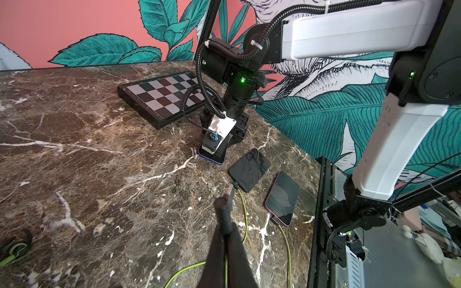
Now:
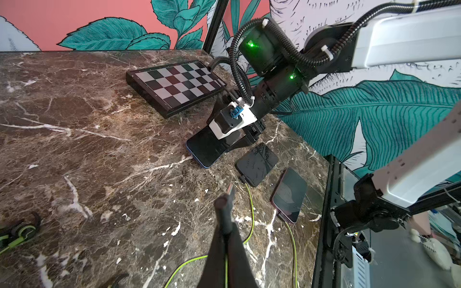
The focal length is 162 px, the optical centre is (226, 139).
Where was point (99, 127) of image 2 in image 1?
[91, 141]
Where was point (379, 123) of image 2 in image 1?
[365, 124]
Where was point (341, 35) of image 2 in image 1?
moved
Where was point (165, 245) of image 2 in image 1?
[159, 255]
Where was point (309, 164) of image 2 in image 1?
[301, 167]
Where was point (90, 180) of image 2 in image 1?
[83, 194]
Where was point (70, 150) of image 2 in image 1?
[62, 165]
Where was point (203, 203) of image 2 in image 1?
[197, 211]
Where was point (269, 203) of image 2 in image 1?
[262, 207]
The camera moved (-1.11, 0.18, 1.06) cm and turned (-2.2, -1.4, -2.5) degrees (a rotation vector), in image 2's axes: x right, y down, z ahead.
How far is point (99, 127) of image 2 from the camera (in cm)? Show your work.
Same point in image 1: (91, 141)
Lens distortion: small
Corrected for the turn = (91, 141) rotated by (2.2, 1.4, 2.5) degrees = (98, 129)
Parallax in y = 129 - 127 = 2 px, too small to triangulate
Depth by eye ≈ 30.7 cm
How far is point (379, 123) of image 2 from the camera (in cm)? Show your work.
Same point in image 1: (365, 124)
Lens distortion: small
Corrected for the turn = (365, 124) rotated by (2.2, 1.4, 2.5) degrees = (373, 124)
Parallax in x = 373 - 379 = -6 px, too small to triangulate
Depth by eye ≈ 55.2 cm
